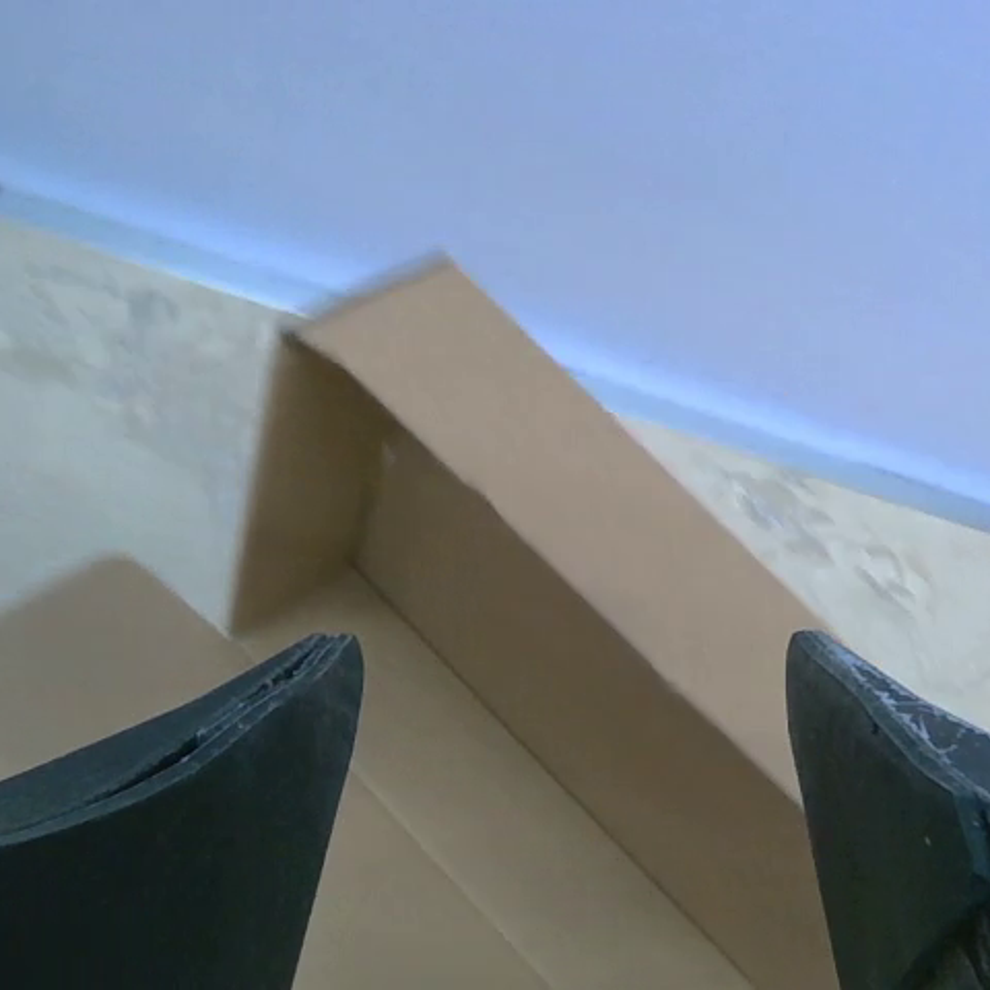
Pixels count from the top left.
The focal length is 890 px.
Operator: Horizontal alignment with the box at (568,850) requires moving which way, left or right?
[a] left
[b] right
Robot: [a] left
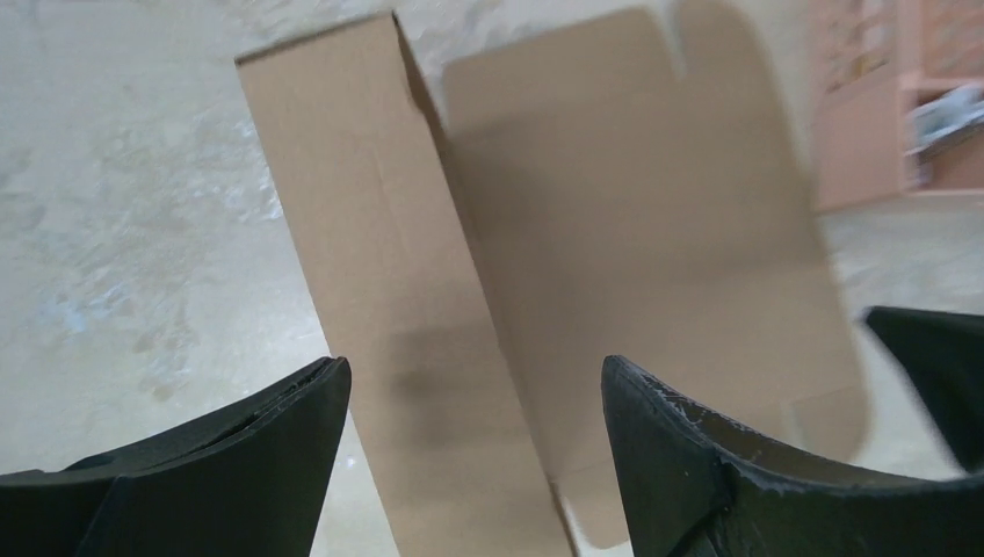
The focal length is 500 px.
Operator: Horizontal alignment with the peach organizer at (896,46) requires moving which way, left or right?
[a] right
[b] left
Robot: [a] right
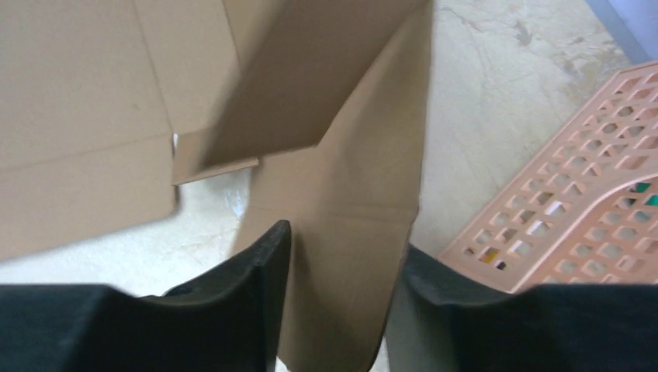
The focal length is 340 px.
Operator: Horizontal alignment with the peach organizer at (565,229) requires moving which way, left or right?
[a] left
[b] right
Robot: [b] right
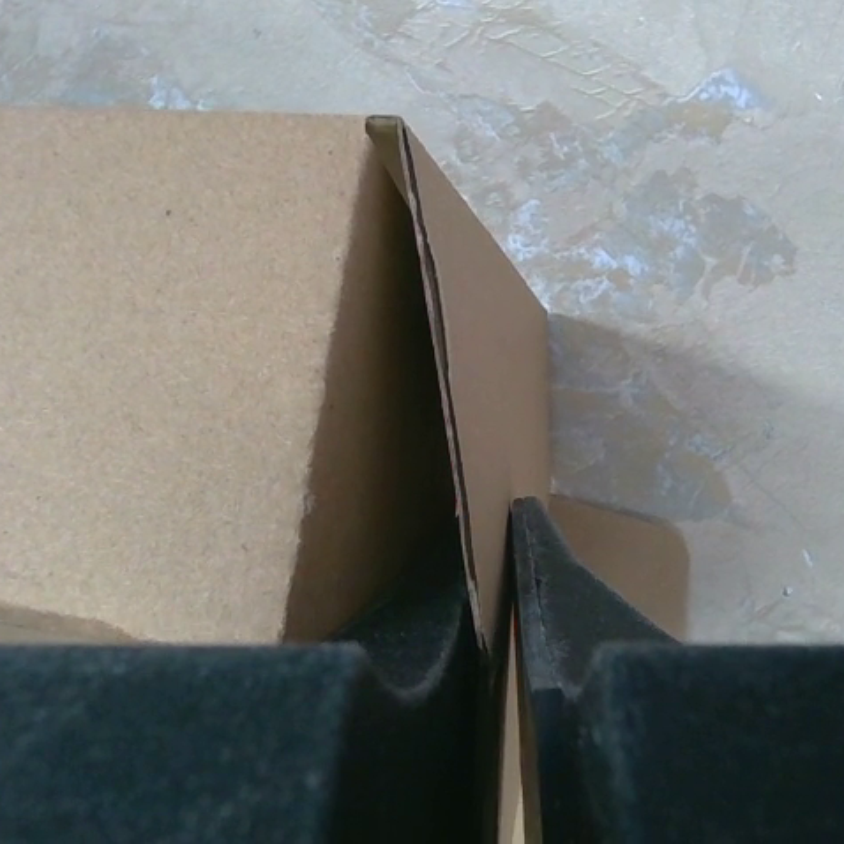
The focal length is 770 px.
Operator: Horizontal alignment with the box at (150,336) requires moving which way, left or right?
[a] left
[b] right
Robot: [a] left
